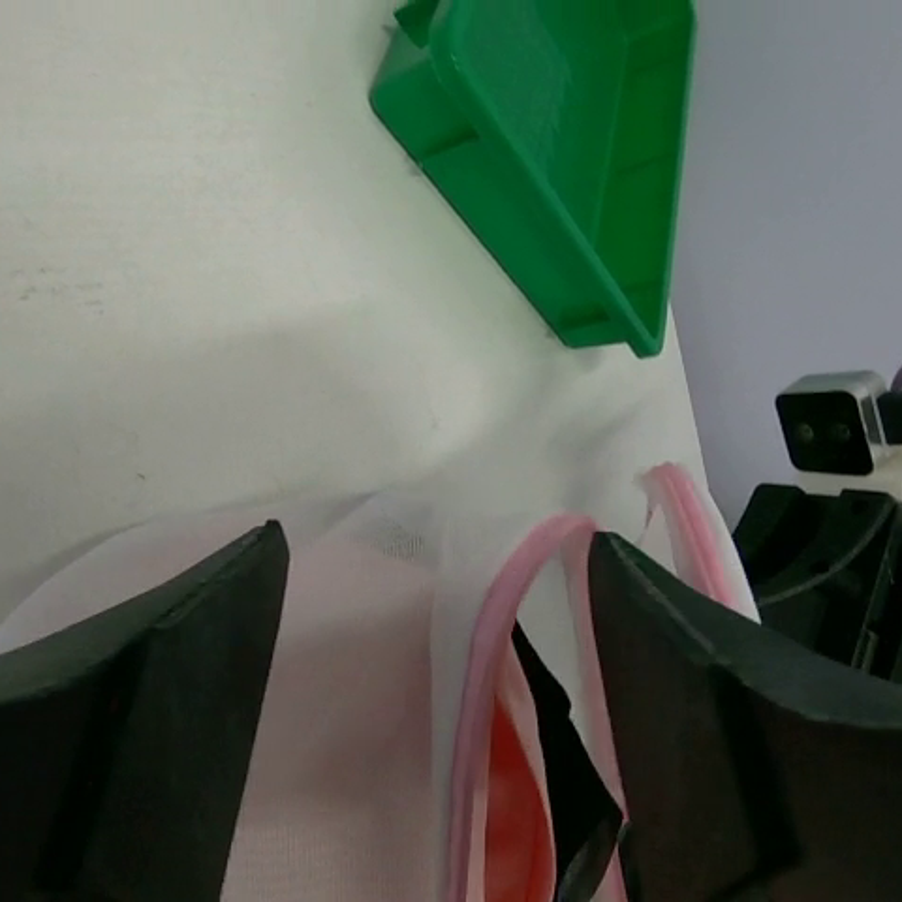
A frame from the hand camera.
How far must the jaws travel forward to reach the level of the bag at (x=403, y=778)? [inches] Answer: The bag at (x=403, y=778) is 0.6 in ahead.
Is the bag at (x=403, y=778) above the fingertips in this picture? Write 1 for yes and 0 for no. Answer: 0.
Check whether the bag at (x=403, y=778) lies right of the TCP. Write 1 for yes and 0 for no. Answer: 0
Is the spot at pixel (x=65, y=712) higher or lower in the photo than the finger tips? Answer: In the photo, the spot at pixel (x=65, y=712) appears lower than the finger tips.
